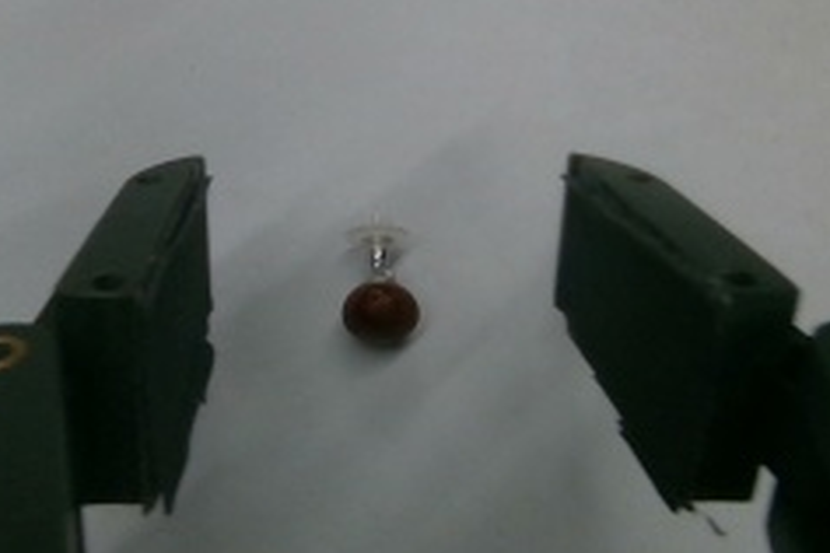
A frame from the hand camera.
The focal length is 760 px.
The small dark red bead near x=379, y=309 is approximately 0.4in in width.
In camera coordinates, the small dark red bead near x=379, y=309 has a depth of 4.6in.
